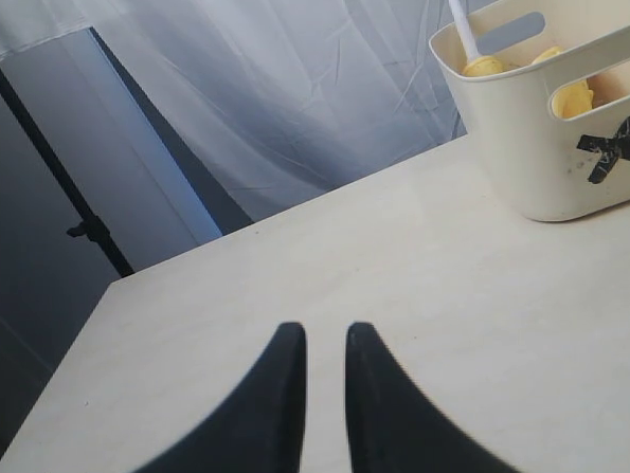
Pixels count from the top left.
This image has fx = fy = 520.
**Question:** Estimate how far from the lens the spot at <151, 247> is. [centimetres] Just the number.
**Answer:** 114.1

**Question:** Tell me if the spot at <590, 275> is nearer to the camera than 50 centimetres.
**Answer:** Yes

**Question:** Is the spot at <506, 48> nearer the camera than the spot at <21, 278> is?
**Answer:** Yes

